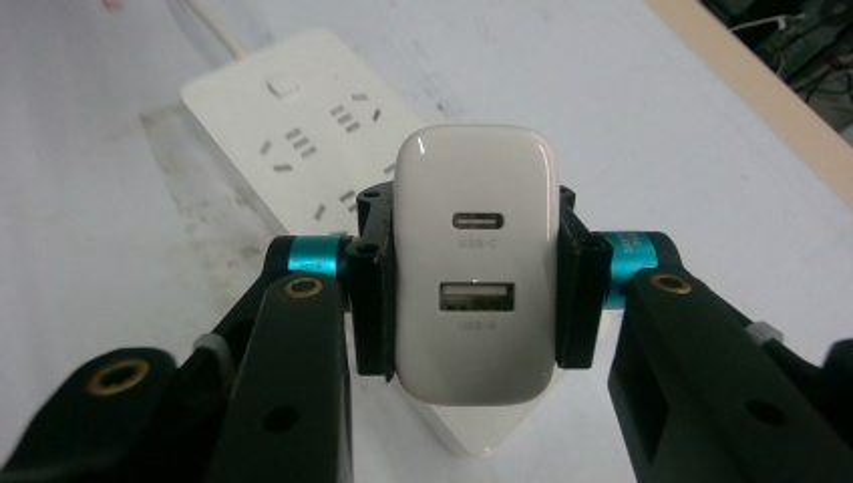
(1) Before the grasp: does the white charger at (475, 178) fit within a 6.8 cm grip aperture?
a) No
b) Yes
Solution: b
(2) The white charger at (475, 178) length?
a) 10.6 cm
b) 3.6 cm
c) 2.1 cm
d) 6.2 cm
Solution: d
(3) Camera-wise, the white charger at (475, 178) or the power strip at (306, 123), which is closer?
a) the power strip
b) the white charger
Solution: b
